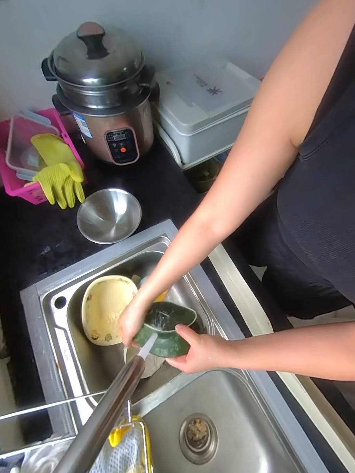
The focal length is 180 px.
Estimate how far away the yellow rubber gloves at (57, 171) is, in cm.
54.2
